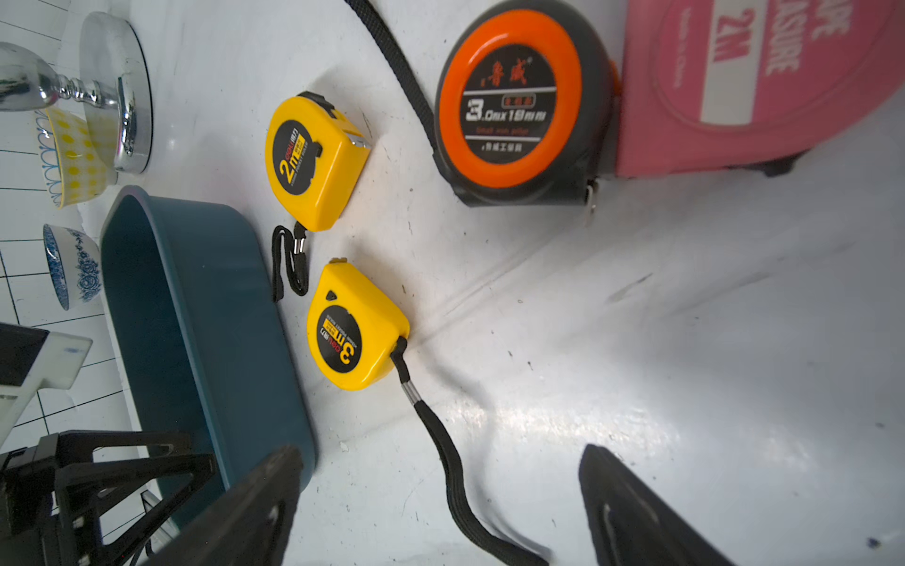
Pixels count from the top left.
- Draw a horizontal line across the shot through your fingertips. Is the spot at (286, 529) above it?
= no
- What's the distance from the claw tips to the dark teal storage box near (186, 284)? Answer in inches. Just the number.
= 7.4
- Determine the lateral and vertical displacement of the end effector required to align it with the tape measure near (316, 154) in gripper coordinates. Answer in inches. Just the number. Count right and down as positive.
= [-2.5, -2.8]
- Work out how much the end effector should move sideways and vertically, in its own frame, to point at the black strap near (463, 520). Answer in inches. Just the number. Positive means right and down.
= [0.4, 3.1]
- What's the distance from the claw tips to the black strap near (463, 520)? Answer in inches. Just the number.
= 3.4
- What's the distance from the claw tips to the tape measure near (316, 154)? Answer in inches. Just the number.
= 5.7
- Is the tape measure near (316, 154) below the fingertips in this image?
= no
